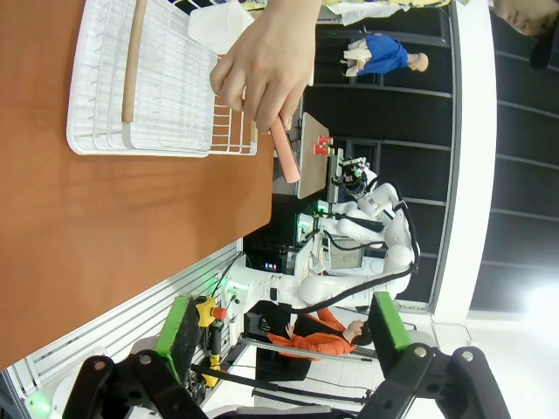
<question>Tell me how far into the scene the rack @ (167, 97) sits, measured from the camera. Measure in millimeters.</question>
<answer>584 millimeters.</answer>
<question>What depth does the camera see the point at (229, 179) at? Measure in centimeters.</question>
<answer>92 centimeters.</answer>
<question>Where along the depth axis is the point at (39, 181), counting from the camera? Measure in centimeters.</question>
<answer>33 centimeters.</answer>
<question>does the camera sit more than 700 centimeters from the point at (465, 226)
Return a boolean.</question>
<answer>False</answer>
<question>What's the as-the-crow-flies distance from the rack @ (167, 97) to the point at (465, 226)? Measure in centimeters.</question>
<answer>493 centimeters.</answer>
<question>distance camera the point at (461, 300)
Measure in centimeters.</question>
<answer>448 centimeters.</answer>
